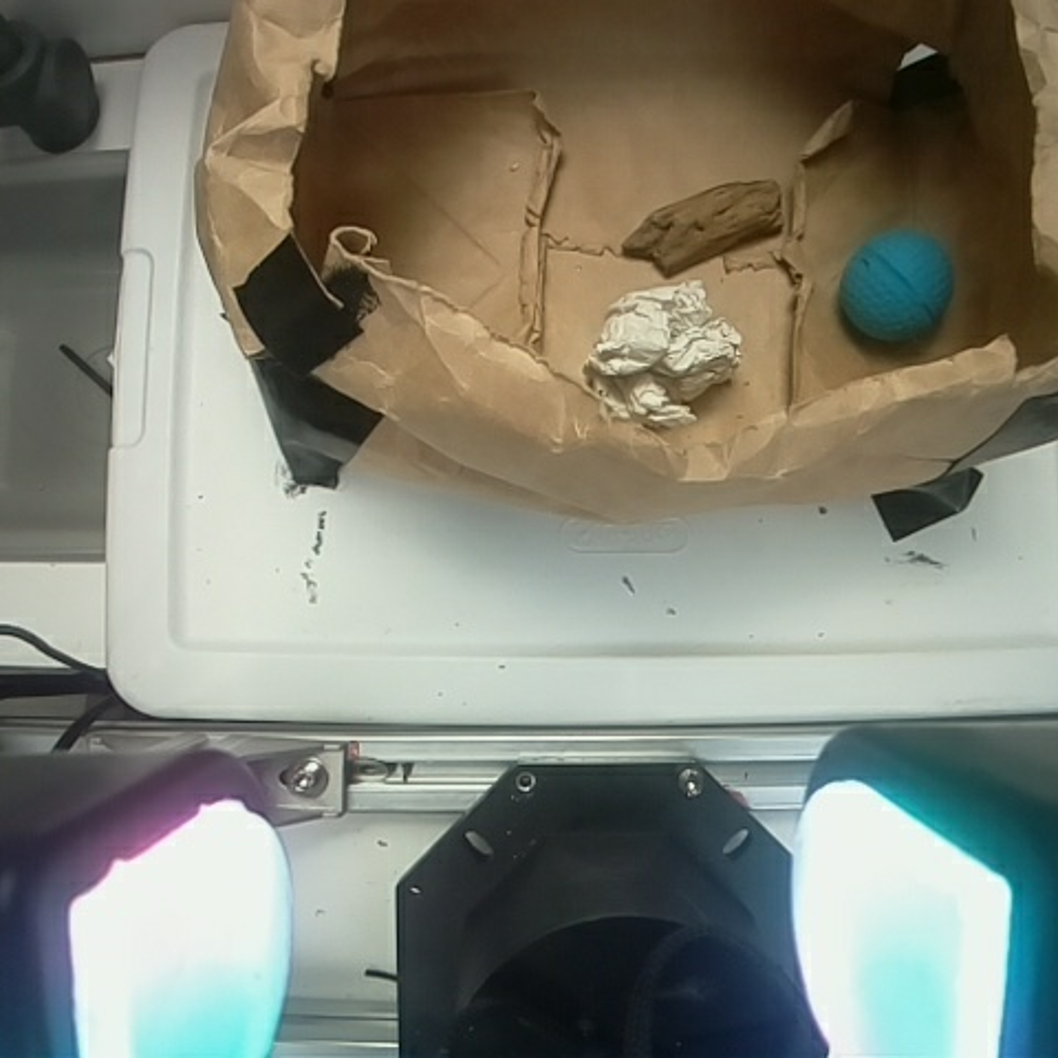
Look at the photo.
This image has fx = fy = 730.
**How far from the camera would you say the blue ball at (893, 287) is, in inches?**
10.1

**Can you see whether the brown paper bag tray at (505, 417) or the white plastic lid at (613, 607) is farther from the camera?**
white plastic lid

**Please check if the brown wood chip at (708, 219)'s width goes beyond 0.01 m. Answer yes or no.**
Yes.

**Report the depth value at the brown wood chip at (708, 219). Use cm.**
27.7

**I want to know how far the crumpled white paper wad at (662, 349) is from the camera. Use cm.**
24.6

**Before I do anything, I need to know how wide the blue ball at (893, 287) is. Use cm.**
3.9

